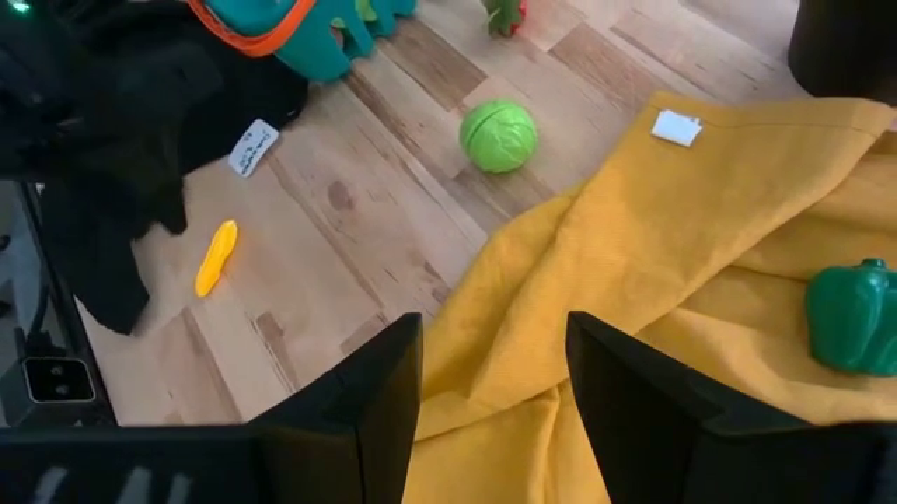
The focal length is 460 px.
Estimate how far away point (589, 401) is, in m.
0.091
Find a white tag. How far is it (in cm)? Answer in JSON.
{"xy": [257, 140], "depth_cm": 40.7}
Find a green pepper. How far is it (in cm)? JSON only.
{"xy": [851, 293], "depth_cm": 21.7}
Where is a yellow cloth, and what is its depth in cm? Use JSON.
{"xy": [680, 247], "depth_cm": 26.1}
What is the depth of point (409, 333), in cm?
9.2
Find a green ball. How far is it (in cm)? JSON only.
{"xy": [499, 137], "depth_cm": 29.9}
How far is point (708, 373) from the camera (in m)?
0.245
